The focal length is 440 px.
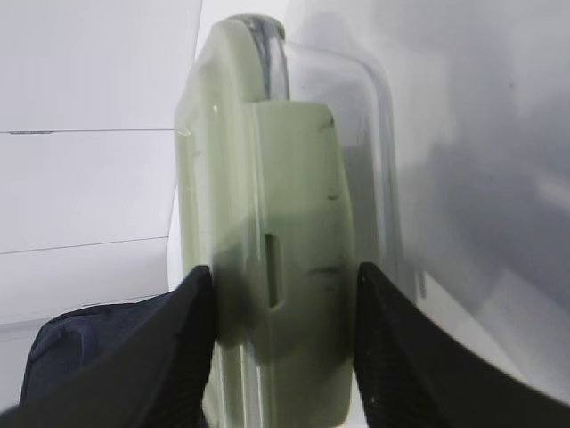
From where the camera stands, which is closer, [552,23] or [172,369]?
[172,369]

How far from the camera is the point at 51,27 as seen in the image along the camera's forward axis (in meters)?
0.433

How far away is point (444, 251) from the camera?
0.128 meters

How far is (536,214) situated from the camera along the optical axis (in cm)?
9.9

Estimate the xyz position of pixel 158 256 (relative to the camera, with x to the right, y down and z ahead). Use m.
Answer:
(-0.300, 0.137, 1.027)

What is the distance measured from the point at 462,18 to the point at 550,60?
30 mm

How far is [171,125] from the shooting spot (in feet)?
1.992

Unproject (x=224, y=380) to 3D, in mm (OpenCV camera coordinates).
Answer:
(-17, 48, 117)

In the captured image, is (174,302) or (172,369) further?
(174,302)

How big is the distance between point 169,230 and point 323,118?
0.863 metres

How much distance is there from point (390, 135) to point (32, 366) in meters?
0.450

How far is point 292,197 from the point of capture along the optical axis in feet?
0.307

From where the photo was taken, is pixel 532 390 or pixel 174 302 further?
pixel 174 302

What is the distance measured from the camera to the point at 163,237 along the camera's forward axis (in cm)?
94.1

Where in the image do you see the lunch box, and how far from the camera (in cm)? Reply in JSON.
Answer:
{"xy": [285, 224], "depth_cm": 9.4}

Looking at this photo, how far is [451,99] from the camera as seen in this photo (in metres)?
0.121

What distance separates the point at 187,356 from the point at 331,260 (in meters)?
0.036

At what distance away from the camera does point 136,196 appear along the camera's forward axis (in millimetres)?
759
